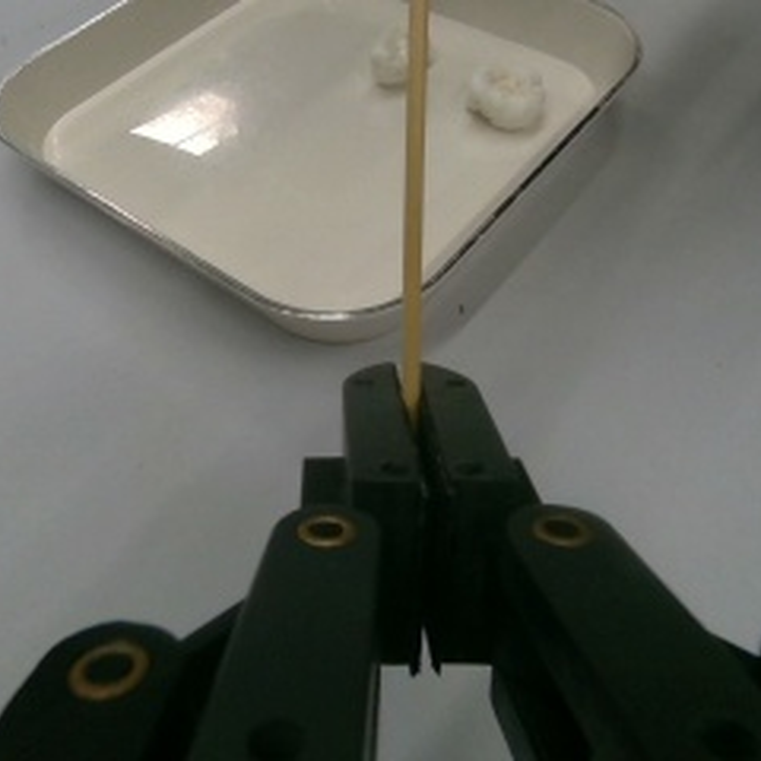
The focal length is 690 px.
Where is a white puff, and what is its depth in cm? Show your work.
Location: (502, 87)
Edges: (467, 96), (543, 96)
Size in pixels = 543 - 467 = 76 px
Physical size ≈ 2.2 cm
Distance = focal length × physical size / size in pixels = 690 × 2.2 / 76 = 20.0 cm
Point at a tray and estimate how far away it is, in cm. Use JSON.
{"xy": [204, 112], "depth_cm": 21.5}
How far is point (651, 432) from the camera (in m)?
0.146
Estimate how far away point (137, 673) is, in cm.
5.6
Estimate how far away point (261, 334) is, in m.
0.167
